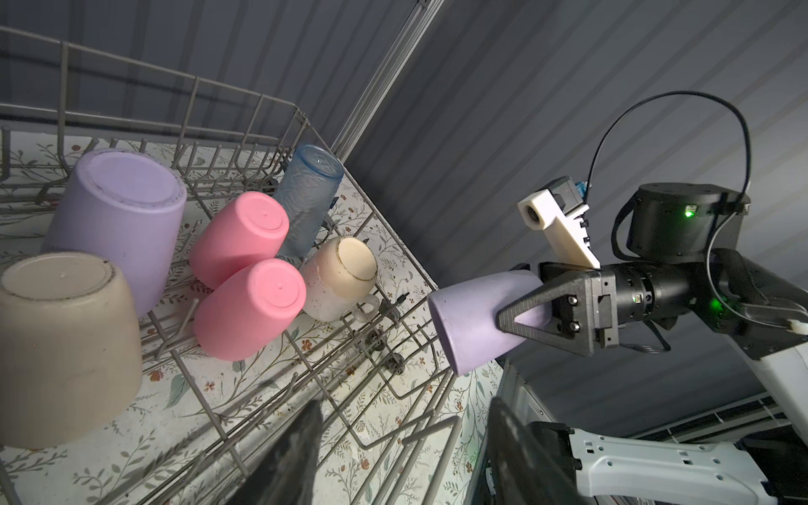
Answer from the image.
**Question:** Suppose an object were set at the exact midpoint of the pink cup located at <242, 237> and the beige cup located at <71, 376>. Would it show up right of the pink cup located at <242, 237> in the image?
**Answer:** no

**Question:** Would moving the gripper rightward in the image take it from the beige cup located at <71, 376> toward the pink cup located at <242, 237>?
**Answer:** yes

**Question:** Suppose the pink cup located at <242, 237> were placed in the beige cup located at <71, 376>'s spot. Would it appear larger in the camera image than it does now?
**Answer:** yes

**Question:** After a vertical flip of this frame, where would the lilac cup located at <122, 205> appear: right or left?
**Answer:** left

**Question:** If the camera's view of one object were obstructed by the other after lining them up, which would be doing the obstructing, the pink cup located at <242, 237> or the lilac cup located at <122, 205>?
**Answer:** the lilac cup

